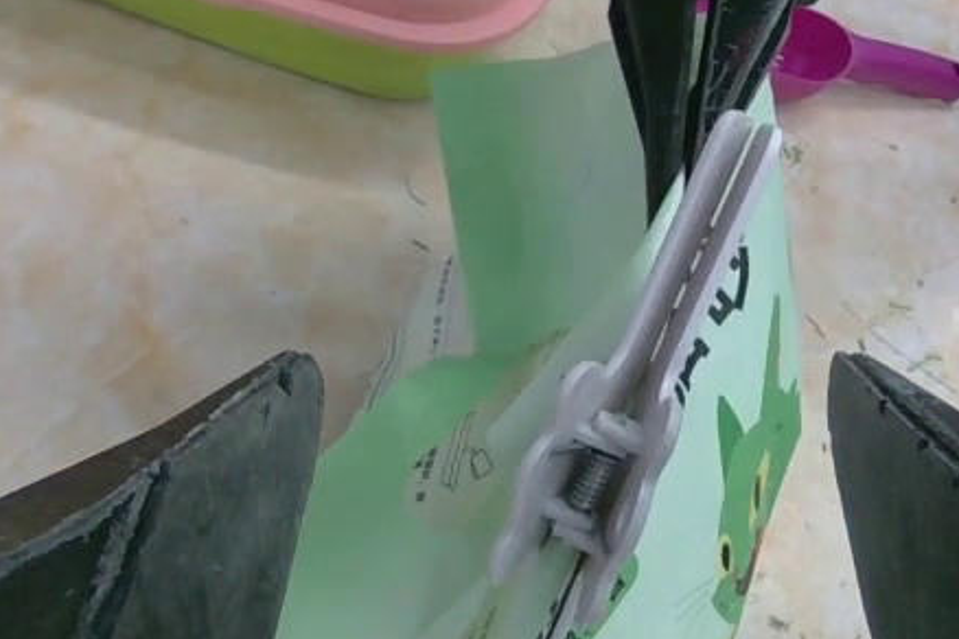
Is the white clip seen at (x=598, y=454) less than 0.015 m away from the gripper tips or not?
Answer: no
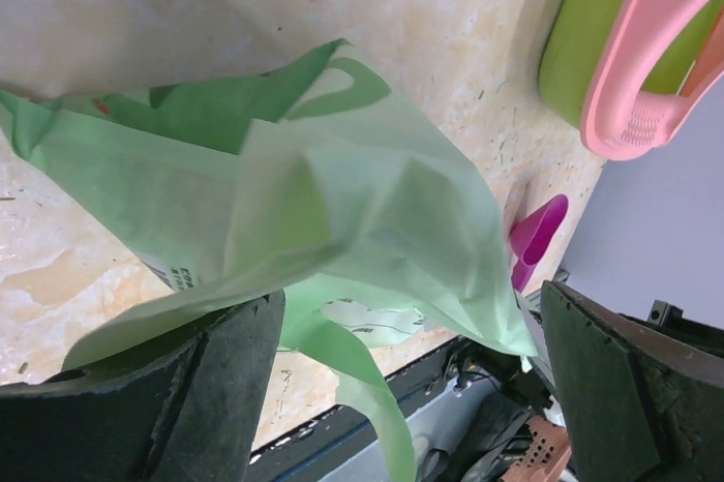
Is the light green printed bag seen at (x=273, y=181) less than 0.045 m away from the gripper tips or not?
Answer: no
